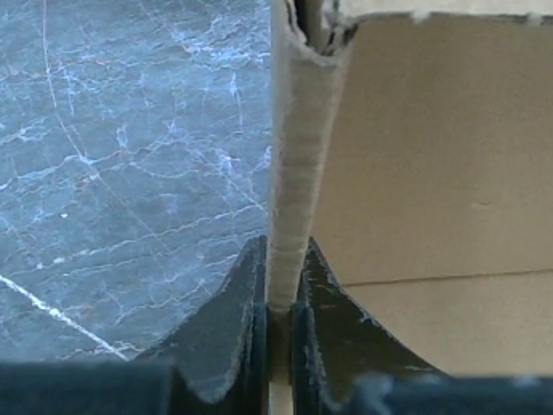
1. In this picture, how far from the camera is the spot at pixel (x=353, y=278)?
around 23.4 centimeters
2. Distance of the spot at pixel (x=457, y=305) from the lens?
around 23.8 centimeters
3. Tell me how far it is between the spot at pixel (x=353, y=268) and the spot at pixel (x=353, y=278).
around 0.7 centimeters
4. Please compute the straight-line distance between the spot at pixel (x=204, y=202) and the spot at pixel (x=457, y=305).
around 10.7 centimeters
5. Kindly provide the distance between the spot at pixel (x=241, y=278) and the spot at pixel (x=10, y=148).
around 18.3 centimeters
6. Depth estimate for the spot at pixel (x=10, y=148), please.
around 26.4 centimeters
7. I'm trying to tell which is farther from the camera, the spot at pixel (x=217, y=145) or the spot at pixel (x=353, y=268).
the spot at pixel (x=217, y=145)
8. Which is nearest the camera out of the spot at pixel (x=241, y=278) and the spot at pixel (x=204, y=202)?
the spot at pixel (x=241, y=278)
